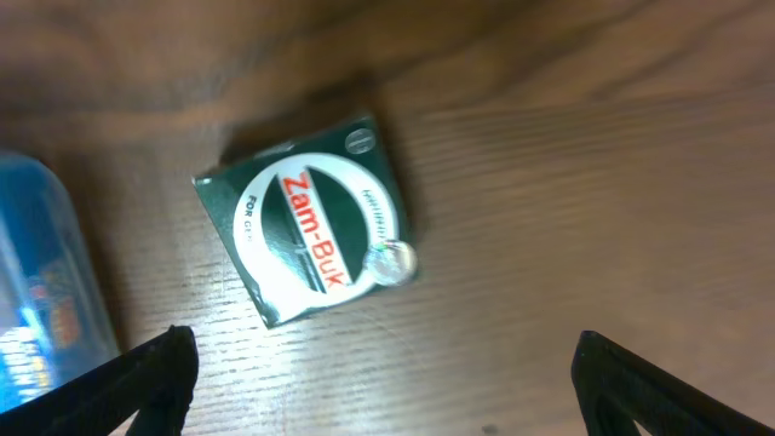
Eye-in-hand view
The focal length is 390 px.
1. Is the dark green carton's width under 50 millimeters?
no
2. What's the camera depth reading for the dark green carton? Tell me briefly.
136 millimeters or so.
